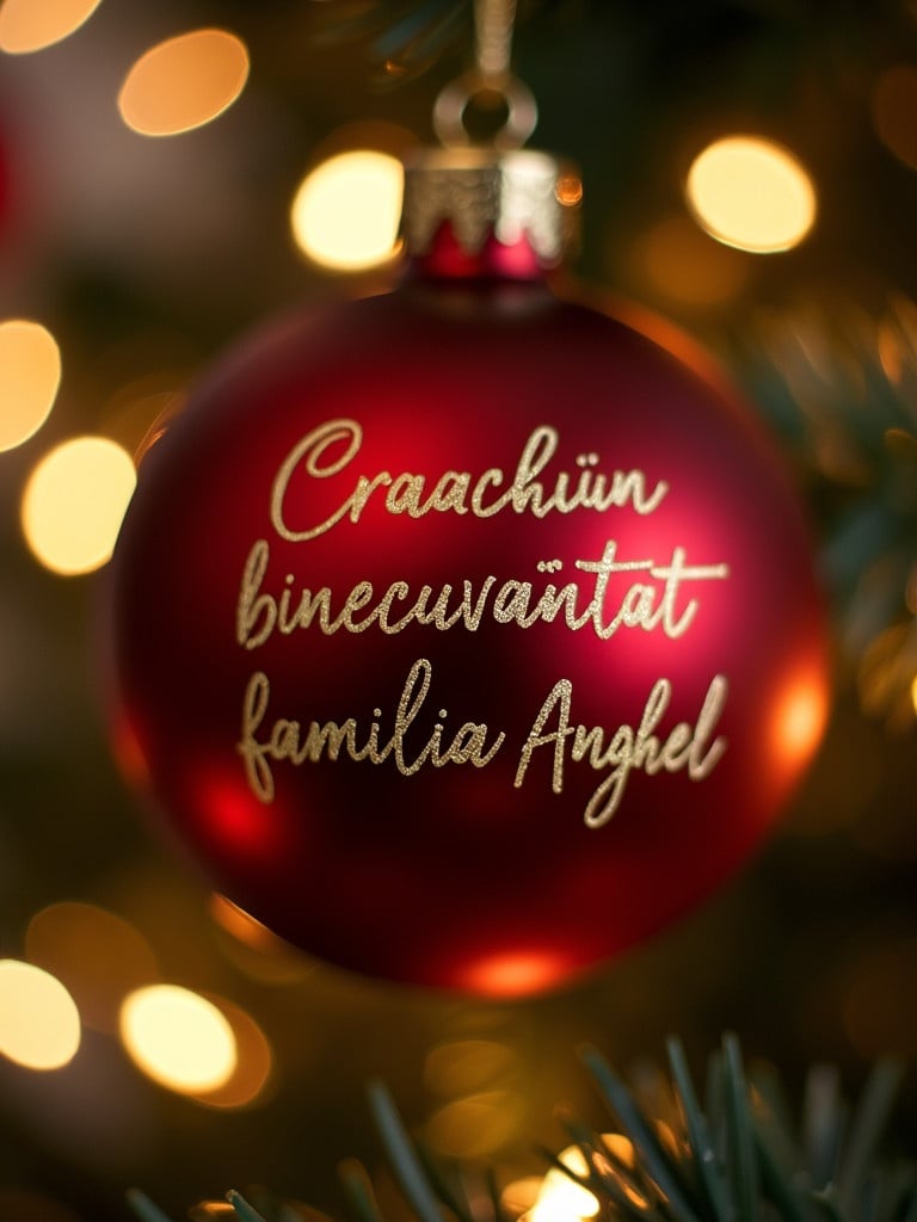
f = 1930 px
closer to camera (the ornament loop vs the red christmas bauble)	The red christmas bauble.
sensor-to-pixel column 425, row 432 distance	20.1 centimetres.
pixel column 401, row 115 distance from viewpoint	32.9 centimetres.
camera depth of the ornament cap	21.6 centimetres.
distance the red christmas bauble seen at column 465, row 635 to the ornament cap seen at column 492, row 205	5.1 centimetres.
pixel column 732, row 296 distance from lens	33.0 centimetres.
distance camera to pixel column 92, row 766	35.2 centimetres.
